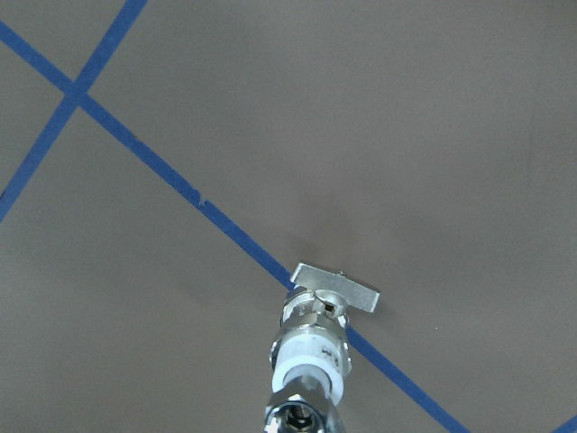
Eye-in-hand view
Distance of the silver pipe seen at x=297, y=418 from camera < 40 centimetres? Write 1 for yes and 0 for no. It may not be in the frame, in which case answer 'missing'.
1
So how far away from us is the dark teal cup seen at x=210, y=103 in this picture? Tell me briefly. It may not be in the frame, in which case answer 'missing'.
missing
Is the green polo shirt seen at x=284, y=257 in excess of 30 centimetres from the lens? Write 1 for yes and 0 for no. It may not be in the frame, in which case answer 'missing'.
missing
